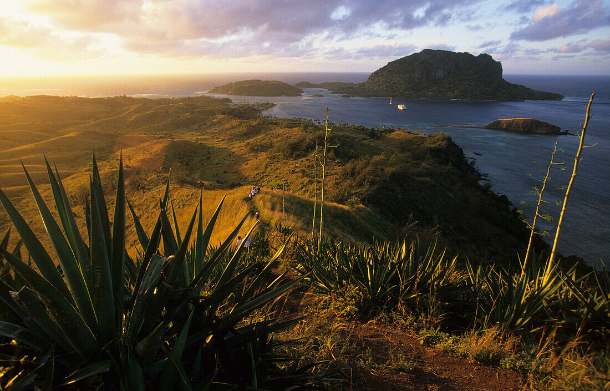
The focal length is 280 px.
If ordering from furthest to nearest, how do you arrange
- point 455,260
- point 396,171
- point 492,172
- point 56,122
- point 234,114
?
point 234,114, point 56,122, point 492,172, point 396,171, point 455,260

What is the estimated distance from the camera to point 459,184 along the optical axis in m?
25.8

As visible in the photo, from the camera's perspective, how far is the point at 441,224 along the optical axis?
60.0 feet

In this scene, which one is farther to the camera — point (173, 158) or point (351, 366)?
point (173, 158)

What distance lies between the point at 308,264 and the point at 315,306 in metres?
0.79

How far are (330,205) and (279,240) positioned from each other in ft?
28.7

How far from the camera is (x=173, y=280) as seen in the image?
137 cm

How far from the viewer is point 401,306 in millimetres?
3236

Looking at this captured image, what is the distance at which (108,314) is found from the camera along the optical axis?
1.19 m

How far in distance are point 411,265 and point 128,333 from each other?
310 centimetres

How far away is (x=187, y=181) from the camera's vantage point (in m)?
18.8

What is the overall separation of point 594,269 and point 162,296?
175 inches

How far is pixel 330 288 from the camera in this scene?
367 cm

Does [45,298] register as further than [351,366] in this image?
No

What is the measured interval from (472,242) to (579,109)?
88.1 meters

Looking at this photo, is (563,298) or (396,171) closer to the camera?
(563,298)

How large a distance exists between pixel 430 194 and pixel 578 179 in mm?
21874

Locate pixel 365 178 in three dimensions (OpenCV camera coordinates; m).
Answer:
(4.62, -1.28, 21.27)

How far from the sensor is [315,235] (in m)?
6.14

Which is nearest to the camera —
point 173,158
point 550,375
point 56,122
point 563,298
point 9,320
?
point 9,320

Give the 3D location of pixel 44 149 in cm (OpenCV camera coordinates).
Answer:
(-2671, -471, 2836)

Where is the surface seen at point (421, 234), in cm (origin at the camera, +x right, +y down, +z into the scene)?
(653, 217, 1549)

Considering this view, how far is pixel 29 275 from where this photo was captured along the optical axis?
1.04 m
